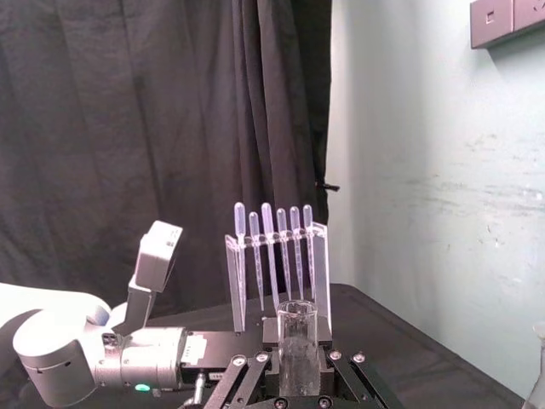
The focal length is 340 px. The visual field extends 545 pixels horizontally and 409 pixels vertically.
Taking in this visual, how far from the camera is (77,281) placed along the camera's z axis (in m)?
1.162

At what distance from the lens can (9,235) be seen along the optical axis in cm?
111.5

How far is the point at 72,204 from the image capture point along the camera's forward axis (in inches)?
44.09

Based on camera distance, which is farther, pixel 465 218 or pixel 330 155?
pixel 330 155

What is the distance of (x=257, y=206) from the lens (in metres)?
1.015

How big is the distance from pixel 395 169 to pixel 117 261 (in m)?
0.977

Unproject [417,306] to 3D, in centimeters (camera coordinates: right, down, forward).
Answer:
(43.1, 29.3, 101.3)

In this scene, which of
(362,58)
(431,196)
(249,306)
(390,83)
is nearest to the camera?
(249,306)

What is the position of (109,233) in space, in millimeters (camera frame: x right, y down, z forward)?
(-571, 79, 1147)

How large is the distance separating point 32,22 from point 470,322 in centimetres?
151.1

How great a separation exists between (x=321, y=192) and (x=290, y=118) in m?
0.393

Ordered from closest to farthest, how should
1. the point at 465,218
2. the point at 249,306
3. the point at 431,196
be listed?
the point at 249,306 < the point at 465,218 < the point at 431,196

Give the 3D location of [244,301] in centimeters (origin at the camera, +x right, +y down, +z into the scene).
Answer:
(-5.0, 14.7, 54.1)

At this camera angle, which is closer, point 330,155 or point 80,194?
point 80,194

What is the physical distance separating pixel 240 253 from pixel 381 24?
33.72 inches

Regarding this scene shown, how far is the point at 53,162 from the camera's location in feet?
3.583

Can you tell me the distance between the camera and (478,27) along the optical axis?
0.656 meters

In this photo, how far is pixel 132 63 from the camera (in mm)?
1067

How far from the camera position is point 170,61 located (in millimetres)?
1077

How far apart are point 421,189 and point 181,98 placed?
0.799m

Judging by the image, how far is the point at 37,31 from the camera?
102.9cm

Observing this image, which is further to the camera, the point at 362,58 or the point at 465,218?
the point at 362,58

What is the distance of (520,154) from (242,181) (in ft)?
2.284
